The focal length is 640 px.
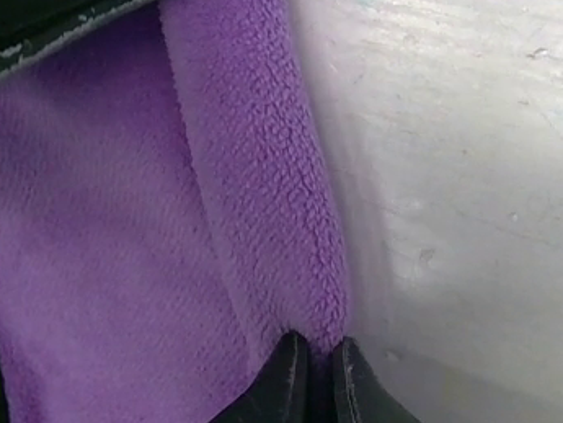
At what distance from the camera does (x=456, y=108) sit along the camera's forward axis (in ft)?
0.455

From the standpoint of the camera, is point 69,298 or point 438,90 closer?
point 438,90

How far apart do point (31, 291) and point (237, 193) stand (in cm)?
7.7

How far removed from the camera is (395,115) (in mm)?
145

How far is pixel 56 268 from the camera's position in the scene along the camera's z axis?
0.178 m

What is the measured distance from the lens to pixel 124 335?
0.564 feet

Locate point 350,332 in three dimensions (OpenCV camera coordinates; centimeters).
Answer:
(1.5, 2.7, 14.2)

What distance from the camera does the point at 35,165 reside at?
17.4cm

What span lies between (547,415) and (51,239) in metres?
0.133

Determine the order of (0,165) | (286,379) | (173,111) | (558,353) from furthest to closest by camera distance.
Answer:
(0,165) > (173,111) > (558,353) > (286,379)

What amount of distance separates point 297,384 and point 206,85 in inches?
2.69

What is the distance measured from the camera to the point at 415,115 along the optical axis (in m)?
0.143

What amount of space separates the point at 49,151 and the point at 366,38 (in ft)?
0.279

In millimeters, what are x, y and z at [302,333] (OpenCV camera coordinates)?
(5, 27, 139)

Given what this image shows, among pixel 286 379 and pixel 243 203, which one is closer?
pixel 286 379

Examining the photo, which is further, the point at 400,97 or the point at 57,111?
the point at 57,111

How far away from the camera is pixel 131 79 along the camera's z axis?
6.24 inches

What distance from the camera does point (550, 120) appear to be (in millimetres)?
130

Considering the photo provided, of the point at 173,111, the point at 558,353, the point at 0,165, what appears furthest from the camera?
the point at 0,165

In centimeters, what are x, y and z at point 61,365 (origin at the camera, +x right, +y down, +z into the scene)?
(-6.2, 4.3, 18.2)

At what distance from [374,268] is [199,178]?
0.148ft

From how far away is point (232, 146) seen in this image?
0.141m
